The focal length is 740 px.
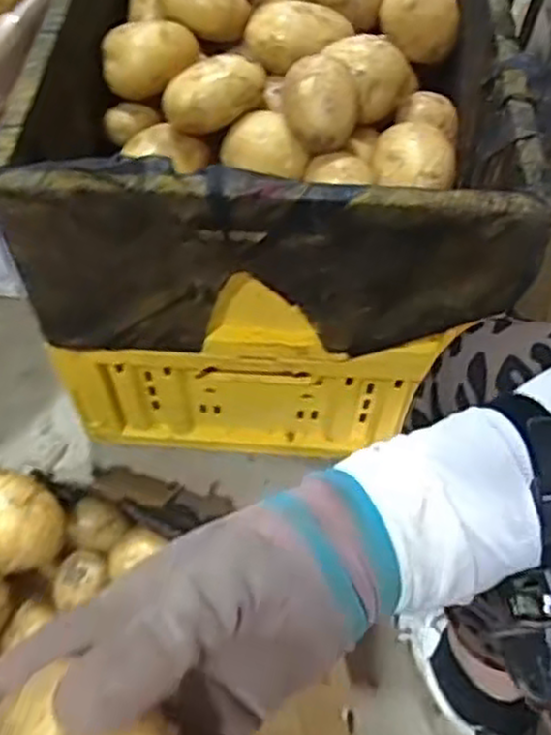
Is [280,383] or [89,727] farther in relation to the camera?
[280,383]

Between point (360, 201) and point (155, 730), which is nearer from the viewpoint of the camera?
point (155, 730)

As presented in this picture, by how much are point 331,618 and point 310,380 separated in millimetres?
438

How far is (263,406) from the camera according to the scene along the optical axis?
0.806 m

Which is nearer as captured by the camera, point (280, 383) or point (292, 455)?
point (280, 383)

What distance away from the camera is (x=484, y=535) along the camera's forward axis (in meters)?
0.324

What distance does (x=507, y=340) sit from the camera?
433 mm

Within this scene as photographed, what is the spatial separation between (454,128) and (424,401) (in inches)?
13.00

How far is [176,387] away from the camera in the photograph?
30.53 inches

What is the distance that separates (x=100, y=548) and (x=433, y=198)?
445mm

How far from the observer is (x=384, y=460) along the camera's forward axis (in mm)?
337

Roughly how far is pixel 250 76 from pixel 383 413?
362mm

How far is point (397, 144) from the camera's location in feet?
2.046

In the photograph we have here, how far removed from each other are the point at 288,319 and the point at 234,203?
6.51 inches

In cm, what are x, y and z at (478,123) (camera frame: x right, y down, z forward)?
(16.4, -19.6, 58.2)

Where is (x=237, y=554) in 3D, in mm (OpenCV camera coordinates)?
(-14, 66, 281)

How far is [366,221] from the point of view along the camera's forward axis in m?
0.515

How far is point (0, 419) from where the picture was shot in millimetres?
909

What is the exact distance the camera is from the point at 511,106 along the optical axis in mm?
546

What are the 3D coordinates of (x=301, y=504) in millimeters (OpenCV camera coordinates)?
(10, 54, 313)

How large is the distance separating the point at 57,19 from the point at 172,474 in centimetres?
51.7

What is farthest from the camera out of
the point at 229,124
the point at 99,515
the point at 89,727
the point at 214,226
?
the point at 99,515

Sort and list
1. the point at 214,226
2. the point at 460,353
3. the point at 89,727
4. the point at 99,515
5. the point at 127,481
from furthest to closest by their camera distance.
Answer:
the point at 127,481 > the point at 99,515 > the point at 214,226 > the point at 460,353 > the point at 89,727
